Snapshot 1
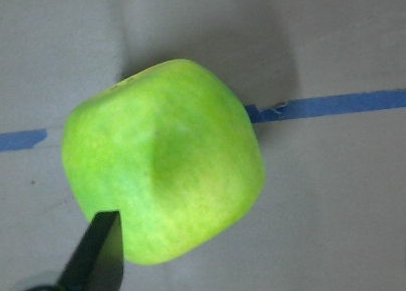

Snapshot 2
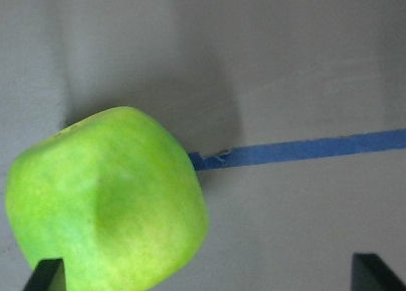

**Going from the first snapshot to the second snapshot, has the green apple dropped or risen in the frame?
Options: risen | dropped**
dropped

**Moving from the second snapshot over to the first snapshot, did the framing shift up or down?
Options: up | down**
down

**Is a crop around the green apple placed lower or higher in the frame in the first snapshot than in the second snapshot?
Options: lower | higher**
higher

